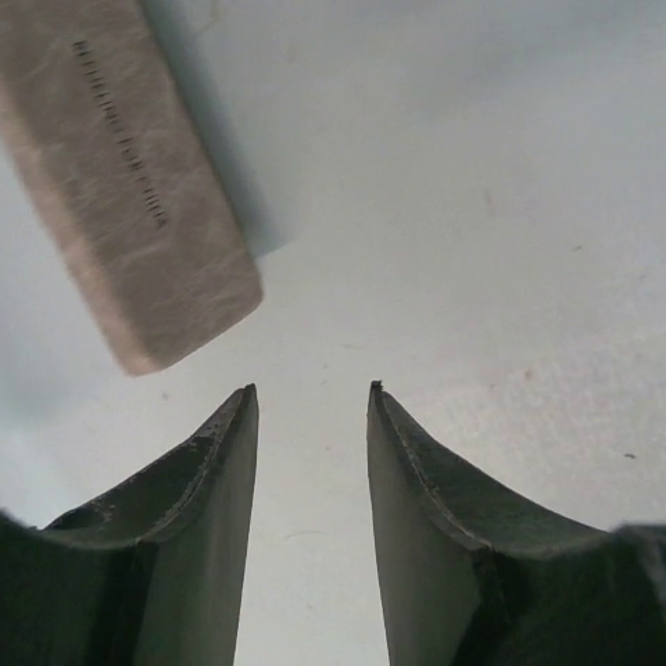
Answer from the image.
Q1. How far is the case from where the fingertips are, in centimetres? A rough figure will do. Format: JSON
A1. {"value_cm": 11}

